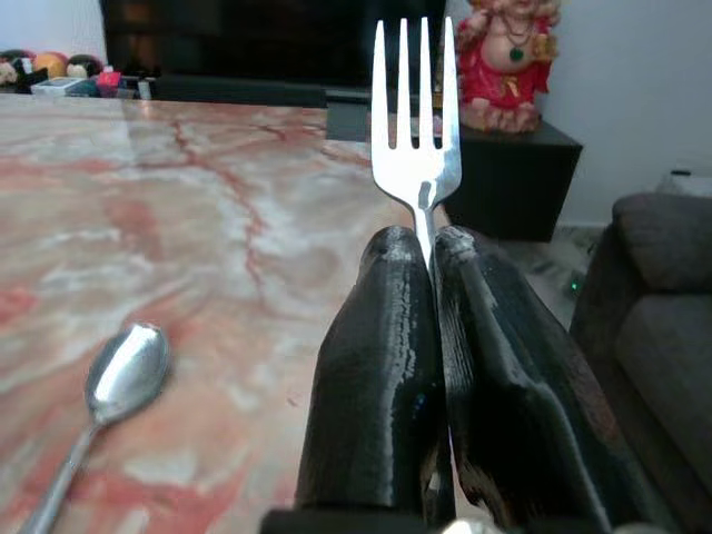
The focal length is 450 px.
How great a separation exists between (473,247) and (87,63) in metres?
1.807

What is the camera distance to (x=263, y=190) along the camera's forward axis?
0.473 meters

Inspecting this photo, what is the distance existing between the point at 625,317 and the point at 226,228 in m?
0.871

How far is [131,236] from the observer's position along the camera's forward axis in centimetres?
37.8

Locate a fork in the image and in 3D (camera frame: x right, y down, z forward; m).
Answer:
[416,169], at (0.015, -0.024, 0.115)

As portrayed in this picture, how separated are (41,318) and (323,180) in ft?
0.989

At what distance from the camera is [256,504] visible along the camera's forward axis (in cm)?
18.9

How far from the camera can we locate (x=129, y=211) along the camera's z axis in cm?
41.8

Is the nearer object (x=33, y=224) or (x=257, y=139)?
(x=33, y=224)

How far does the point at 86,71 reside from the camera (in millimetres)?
1457

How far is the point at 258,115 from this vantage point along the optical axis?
74.8cm

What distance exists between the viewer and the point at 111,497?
19.0cm

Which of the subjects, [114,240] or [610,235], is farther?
[610,235]

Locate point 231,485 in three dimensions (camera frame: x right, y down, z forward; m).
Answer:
(-0.054, 0.096, 0.196)

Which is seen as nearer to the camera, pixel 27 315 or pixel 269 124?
pixel 27 315

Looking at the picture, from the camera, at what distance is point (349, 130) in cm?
65.6

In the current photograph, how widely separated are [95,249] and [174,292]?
96 mm

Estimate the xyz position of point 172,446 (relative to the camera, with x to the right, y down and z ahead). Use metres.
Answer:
(-0.086, 0.085, 0.211)
